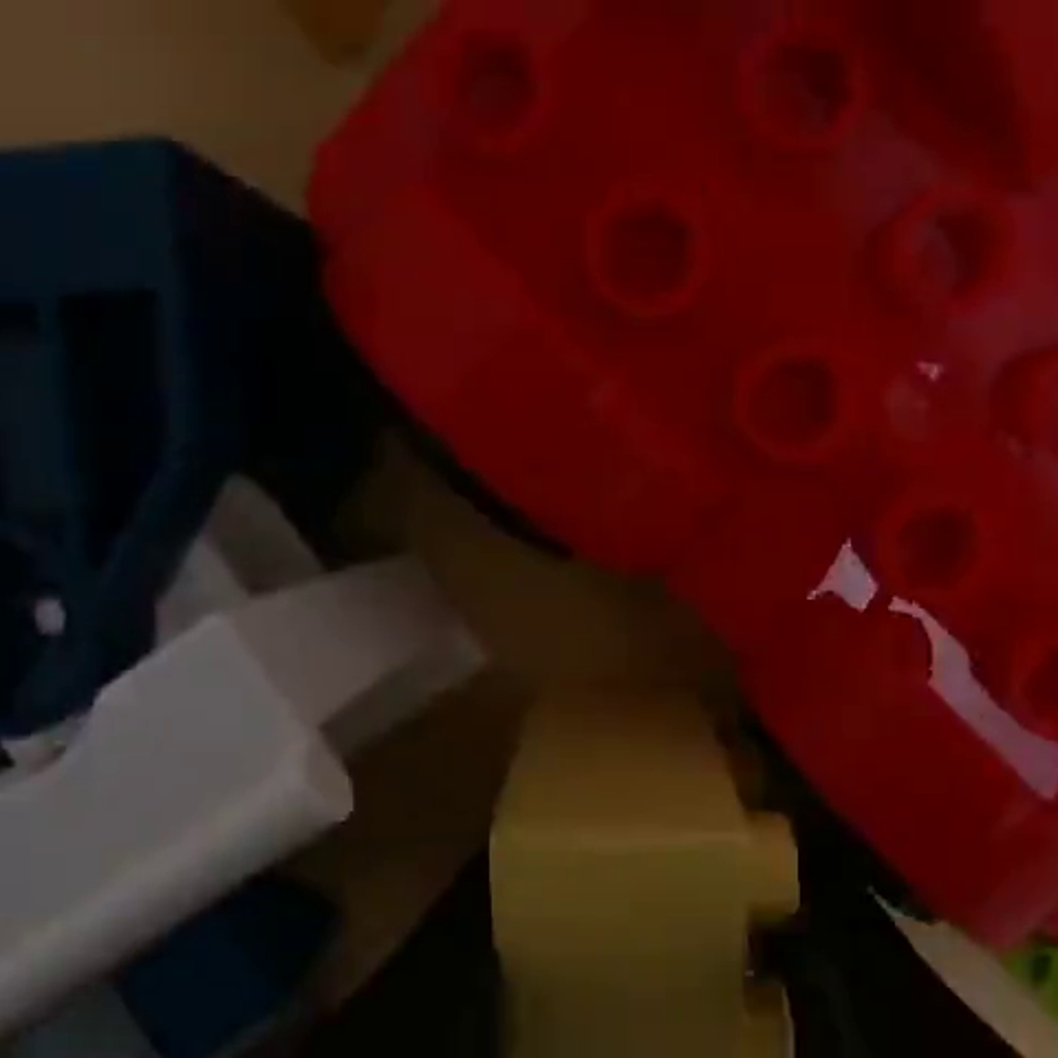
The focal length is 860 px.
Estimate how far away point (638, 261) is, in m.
0.06
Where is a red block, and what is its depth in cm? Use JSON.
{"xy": [655, 417], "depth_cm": 6.4}
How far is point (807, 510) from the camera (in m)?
0.07
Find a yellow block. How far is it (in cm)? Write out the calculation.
Location: (638, 907)
Edge pixels: (490, 867), (796, 867)
Size in pixels = 796 - 490 = 306 px
Real size: about 2.6 cm
Distance = focal length * real size / size in pixels = 860 * 2.6 / 306 = 7.3 cm
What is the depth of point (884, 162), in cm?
6.3
